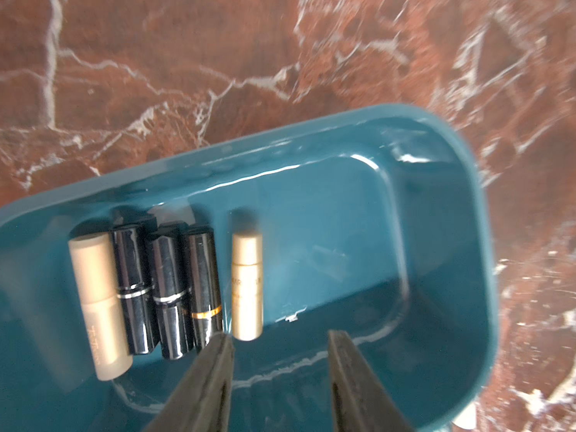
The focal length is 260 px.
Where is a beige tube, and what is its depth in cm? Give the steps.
Pixel: (92, 251)
Edges: (88, 235), (117, 376)
Span in pixels = √((117 - 88)² + (376 - 235)²) = 144 px
Physical span ≈ 8.6 cm
Depth = focal length · physical span / span in pixels = 260 · 8.6 / 144 = 15.5 cm
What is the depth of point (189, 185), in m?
0.166
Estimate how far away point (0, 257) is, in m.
0.120
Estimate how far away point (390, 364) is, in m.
0.178
